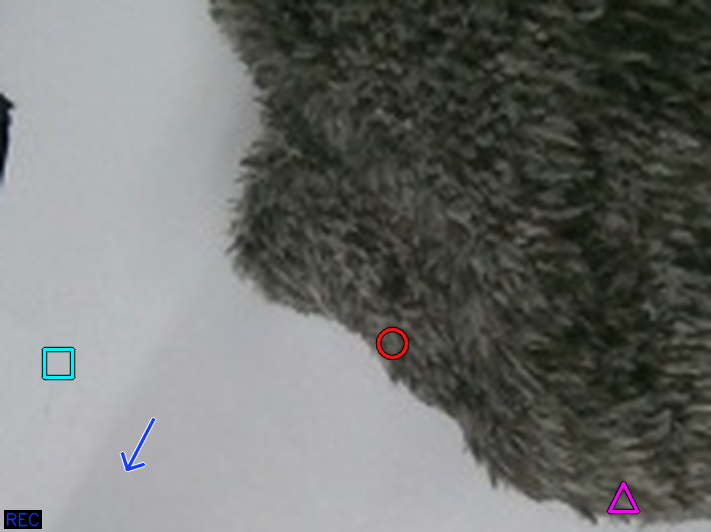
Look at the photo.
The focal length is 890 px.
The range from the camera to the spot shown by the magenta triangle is 13 centimetres.
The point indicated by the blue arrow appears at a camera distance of 23 centimetres.
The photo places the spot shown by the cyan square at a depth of 22 centimetres.
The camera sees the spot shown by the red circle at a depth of 15 centimetres.
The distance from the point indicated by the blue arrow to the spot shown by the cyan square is 3 centimetres.
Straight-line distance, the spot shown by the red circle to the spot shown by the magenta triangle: 5 centimetres.
